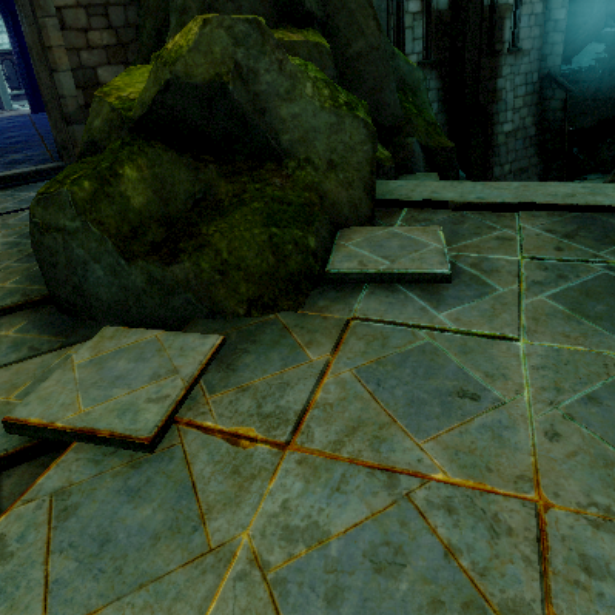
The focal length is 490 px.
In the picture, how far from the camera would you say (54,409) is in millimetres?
3031

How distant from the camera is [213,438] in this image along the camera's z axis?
2.86 metres

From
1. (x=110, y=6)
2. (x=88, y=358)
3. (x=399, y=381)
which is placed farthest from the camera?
(x=110, y=6)

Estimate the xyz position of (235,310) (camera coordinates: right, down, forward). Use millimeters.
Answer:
(-573, 2, 3918)

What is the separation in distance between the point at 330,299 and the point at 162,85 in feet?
8.67

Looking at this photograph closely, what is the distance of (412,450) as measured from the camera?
268 cm

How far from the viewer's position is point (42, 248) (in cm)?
423

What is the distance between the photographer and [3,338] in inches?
163

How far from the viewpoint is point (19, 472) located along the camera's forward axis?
9.69ft

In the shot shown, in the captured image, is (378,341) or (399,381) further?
(378,341)

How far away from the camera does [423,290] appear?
13.3 feet

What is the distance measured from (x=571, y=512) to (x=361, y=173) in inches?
145

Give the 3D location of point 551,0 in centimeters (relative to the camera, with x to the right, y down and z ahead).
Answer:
(732, -924, 1389)

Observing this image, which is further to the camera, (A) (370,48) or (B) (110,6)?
(B) (110,6)

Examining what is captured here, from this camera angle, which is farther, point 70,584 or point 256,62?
point 256,62

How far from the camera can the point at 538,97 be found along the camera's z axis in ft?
50.2

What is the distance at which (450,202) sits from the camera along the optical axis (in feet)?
18.4

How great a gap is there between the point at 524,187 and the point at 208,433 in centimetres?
476

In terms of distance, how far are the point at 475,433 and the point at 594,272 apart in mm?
2253

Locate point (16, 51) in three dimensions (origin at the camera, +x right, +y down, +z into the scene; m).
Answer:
(-10.32, -9.10, 16.38)

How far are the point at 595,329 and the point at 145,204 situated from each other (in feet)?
12.0

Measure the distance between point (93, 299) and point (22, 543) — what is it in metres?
2.18

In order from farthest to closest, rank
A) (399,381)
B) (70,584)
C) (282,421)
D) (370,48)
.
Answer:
(370,48), (399,381), (282,421), (70,584)
